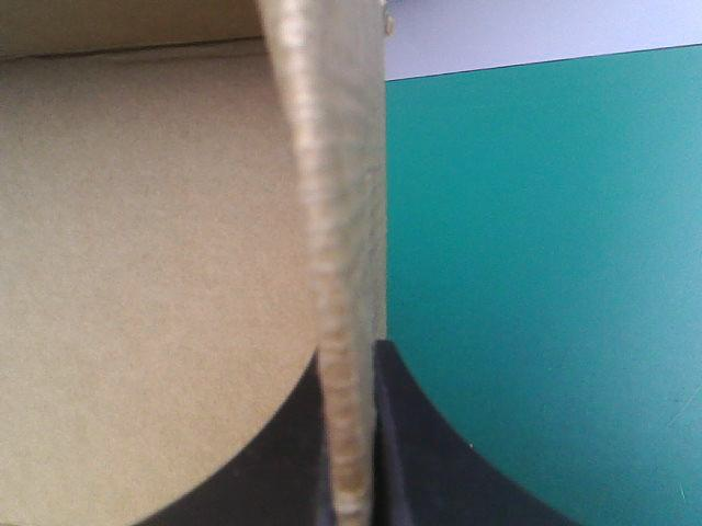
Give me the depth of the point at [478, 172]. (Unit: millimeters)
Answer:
560
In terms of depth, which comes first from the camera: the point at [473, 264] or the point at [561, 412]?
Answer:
point at [561, 412]
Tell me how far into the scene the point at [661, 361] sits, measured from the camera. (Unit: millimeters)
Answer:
381
